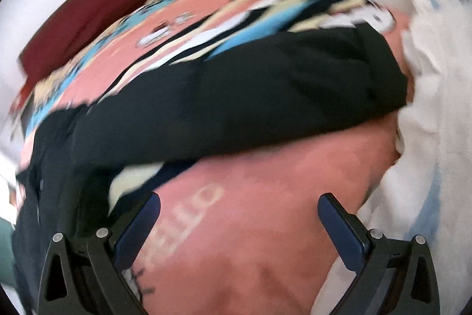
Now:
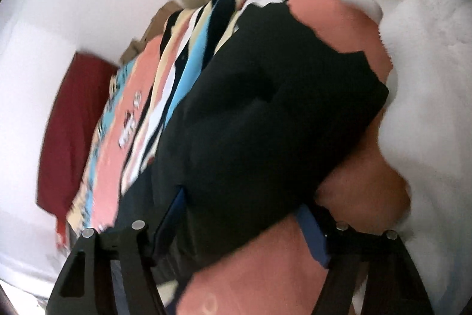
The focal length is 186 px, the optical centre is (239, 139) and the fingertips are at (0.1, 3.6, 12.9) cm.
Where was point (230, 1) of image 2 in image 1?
[326, 5]
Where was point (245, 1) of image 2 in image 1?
[338, 13]
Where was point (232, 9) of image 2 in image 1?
[323, 10]
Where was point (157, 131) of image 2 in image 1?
[202, 46]
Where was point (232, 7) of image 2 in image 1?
[324, 9]
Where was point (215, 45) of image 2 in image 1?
[294, 22]
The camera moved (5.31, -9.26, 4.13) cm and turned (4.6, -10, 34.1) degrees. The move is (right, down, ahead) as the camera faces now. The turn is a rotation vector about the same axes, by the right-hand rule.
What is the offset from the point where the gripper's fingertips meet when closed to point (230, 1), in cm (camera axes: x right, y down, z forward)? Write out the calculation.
Same point in image 1: (326, 5)
Lens distortion: large, but it has little effect on this depth
Corrected for the turn = (326, 5) rotated by (-4.6, 10, -34.1) degrees = (271, -15)
Shift in x = 271 - 230 = 41 px
Pixels from centre = 271 - 239 = 32 px
Depth = (focal length * move right - pixels from centre * move ahead) / shift = (186 * 5.31 - 32 * 4.13) / 41 = (987.66 - 132.16) / 41 = 855.5 / 41 = 20.9 cm
Right of the camera ≈ -1.2 cm
Down from the camera ≈ -19.5 cm
Offset = (right, down, depth) - fingertips = (-1.2, -19.5, 20.9) - (0.1, 3.6, 12.9) = (-1.3, -23.1, 8.0) cm
Between the fingers? no
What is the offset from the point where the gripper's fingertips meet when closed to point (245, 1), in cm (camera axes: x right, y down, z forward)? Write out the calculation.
Same point in image 1: (338, 13)
Lens distortion: large, but it has little effect on this depth
Corrected for the turn = (338, 13) rotated by (-4.6, 10, -34.1) degrees = (285, -17)
Shift in x = 285 - 245 = 40 px
Pixels from centre = 285 - 239 = 46 px
Depth = (focal length * move right - pixels from centre * move ahead) / shift = (186 * 5.31 - 46 * 4.13) / 40 = (987.66 - 189.98) / 40 = 797.68 / 40 = 19.9 cm
Right of the camera ≈ 0.9 cm
Down from the camera ≈ -18.6 cm
Offset = (right, down, depth) - fingertips = (0.9, -18.6, 19.9) - (0.1, 3.6, 12.9) = (0.8, -22.2, 7.0) cm
Between the fingers? no
